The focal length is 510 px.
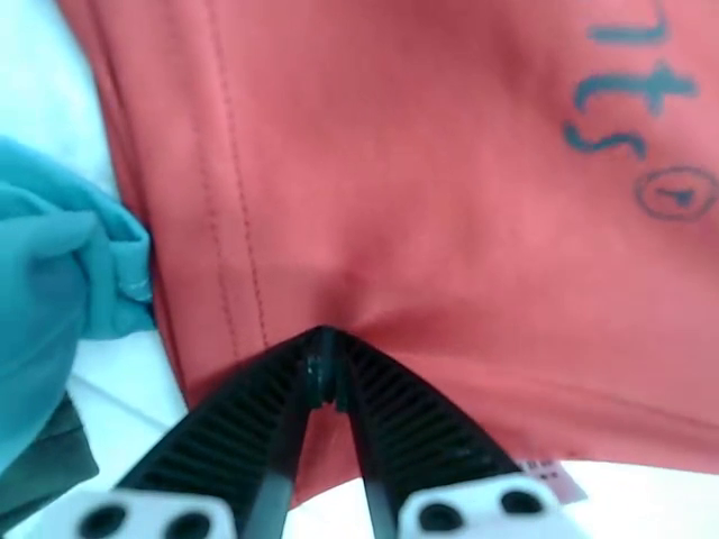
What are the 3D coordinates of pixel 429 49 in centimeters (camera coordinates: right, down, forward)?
(1.6, -4.1, 10.0)

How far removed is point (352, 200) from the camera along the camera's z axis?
0.357 ft

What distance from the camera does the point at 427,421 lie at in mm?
90

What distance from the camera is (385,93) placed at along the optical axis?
101 mm

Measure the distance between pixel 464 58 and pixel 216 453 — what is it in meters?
0.09

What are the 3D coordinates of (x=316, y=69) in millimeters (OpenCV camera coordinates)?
(-6, -37, 97)

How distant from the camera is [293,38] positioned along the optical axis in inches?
3.74

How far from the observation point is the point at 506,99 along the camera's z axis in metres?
0.10

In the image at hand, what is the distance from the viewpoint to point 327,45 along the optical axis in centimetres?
9.6

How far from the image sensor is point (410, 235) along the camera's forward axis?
11.5 cm

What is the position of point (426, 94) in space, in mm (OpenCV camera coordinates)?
(16, -34, 102)

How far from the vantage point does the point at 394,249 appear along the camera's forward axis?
115 millimetres

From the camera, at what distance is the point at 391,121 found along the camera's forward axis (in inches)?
4.10
